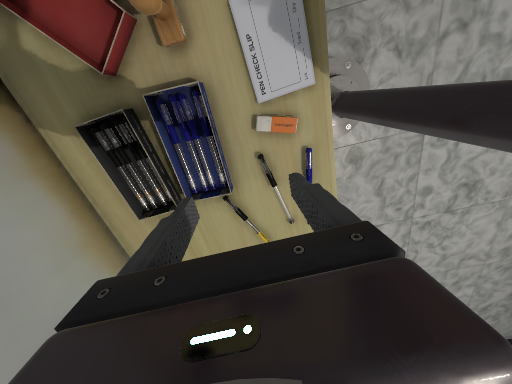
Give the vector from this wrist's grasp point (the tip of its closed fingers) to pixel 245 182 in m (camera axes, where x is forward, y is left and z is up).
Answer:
(0.155, 0.006, 0.021)

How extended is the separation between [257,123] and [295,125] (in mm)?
57

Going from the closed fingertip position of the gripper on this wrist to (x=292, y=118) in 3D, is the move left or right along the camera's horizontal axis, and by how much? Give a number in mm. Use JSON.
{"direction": "right", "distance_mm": 67}

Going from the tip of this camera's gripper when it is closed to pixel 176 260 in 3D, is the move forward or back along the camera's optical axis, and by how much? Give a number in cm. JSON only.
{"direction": "back", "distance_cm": 6.0}

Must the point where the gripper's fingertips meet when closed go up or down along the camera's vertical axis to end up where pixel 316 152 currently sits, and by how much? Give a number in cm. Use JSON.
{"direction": "up", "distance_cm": 7.0}

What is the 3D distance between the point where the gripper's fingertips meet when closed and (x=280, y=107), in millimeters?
174

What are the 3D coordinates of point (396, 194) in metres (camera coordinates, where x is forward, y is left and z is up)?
(1.200, -0.883, -0.016)

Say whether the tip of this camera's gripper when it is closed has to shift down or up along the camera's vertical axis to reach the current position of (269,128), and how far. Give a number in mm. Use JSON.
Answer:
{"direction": "up", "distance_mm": 100}

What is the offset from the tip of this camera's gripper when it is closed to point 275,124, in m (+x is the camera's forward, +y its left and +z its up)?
(0.101, -0.042, 0.106)

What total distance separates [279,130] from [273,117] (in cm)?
2.1

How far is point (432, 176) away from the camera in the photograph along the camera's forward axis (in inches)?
45.31

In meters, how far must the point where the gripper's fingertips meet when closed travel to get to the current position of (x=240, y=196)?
0.168

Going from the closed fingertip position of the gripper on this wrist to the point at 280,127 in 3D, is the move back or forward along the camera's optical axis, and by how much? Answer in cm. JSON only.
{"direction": "forward", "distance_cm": 10.3}

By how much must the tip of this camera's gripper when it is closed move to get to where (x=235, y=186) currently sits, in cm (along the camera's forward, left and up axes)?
(15.8, 2.4, 1.4)

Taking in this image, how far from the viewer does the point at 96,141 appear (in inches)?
11.70

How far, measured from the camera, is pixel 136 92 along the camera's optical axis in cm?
27.5

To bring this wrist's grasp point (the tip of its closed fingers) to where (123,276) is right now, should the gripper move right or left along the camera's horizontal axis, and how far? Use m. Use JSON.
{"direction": "left", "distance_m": 0.039}

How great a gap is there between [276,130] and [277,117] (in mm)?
18

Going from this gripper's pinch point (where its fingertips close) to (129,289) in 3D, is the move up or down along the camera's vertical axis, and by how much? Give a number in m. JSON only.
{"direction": "down", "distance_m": 0.030}

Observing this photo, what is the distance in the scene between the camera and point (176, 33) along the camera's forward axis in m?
0.233
